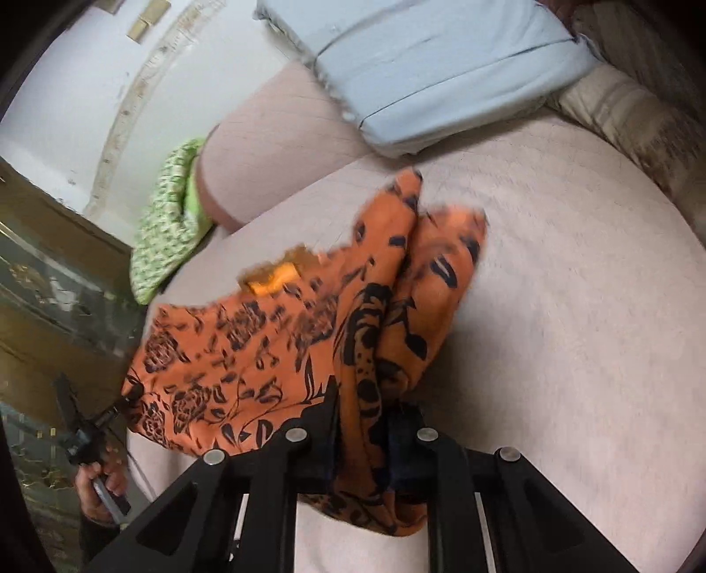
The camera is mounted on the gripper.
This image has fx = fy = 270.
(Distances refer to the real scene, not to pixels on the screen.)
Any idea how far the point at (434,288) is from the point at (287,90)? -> 55.3 centimeters
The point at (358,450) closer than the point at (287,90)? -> Yes
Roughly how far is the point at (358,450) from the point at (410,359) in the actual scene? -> 3.5 centimeters
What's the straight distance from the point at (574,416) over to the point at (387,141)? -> 36.4 centimeters
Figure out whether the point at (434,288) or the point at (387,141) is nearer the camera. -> The point at (434,288)
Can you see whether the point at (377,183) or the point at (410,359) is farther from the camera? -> The point at (377,183)
